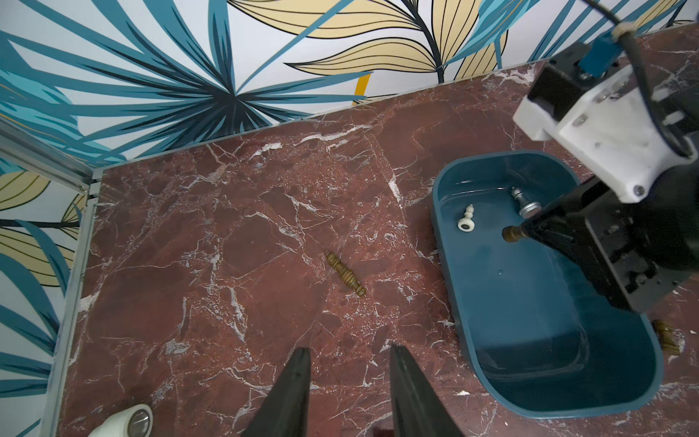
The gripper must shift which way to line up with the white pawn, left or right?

right

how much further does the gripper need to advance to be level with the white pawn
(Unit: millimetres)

219 millimetres

